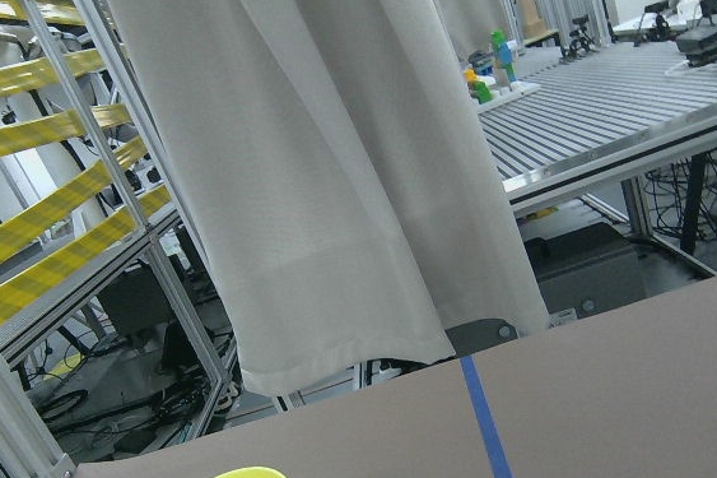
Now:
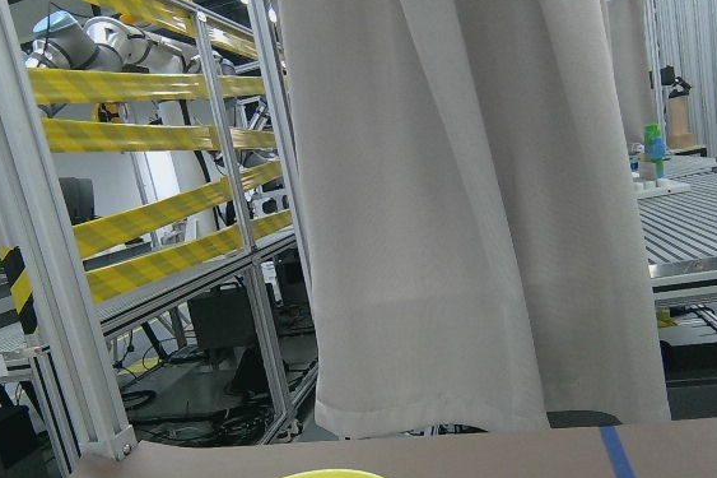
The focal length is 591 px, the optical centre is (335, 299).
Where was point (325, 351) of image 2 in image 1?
[237, 323]
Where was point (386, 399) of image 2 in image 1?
[304, 352]
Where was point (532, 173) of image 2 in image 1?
[388, 118]
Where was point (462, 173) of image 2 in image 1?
[323, 133]
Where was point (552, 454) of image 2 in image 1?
[425, 392]
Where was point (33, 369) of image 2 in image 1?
out of view
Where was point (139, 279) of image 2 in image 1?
[38, 289]
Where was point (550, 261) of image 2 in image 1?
[421, 196]
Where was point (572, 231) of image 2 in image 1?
[433, 165]
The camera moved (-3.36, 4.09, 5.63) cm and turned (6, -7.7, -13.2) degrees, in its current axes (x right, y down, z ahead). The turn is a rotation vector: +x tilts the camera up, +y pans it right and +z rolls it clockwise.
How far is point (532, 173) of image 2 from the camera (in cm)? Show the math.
Same point in image 1: (388, 118)
Lens distortion: small
Without the rotation = (388, 118) rotated by (-6, 7.7, 13.2) degrees = (500, 206)
Parallax in y = 206 − 173 = 33 px
Pixels from centre = 206 − 299 = -93 px
Depth = (focal length × move down − pixels from centre × move ahead) / parallax = (591 × 4.09 − (-93) × 5.63) / 33 = (2417.19 − (-523.59)) / 33 = 2940.78 / 33 = 89.1 cm
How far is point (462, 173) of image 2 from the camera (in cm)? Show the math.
Same point in image 1: (323, 133)
Lens distortion: small
Without the rotation = (323, 133) rotated by (-6, 7.7, 13.2) degrees = (432, 207)
Parallax in y = 207 − 173 = 34 px
Pixels from centre = 207 − 299 = -92 px
Depth = (focal length × move down − pixels from centre × move ahead) / parallax = (591 × 4.09 − (-92) × 5.63) / 34 = (2417.19 − (-517.96)) / 34 = 2935.15 / 34 = 86.3 cm
